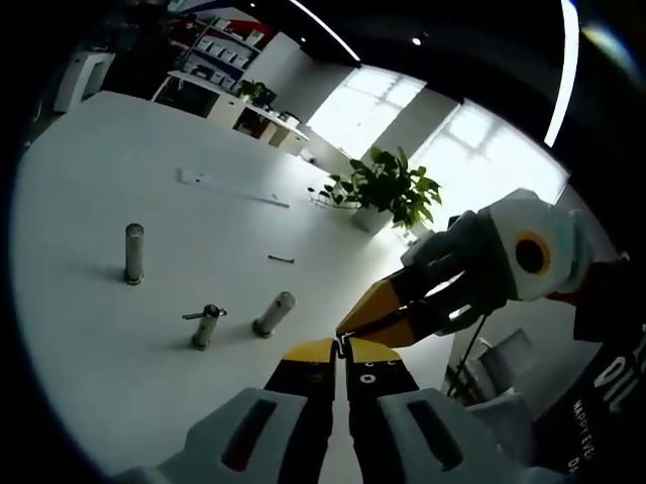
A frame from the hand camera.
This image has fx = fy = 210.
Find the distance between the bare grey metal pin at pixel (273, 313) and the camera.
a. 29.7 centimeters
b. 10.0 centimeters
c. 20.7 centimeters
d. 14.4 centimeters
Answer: c
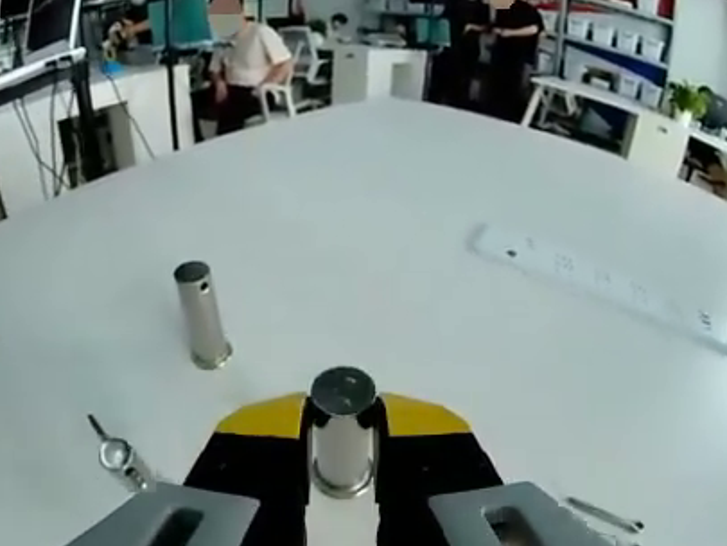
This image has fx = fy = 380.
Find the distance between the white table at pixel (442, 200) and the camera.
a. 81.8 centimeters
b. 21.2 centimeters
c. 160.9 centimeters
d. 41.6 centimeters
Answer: d
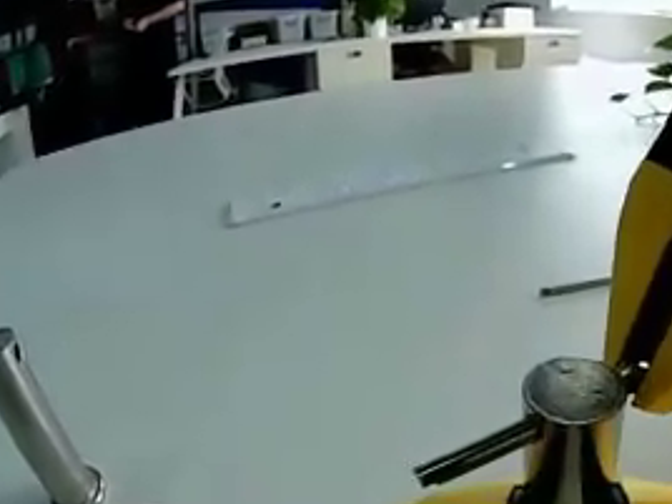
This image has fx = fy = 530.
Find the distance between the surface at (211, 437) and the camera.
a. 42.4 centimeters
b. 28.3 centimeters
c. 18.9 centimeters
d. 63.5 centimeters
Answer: c
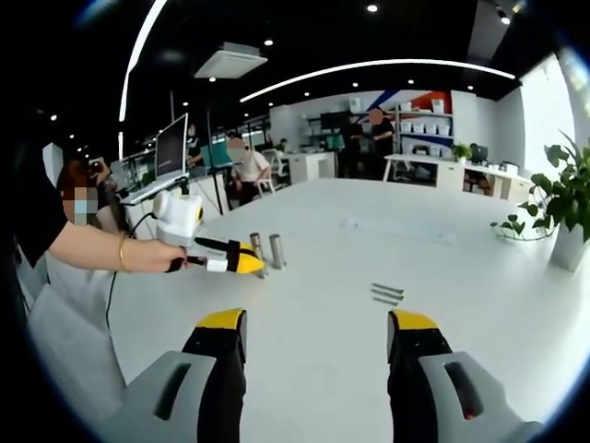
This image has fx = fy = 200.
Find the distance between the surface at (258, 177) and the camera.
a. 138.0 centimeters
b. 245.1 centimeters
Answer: b
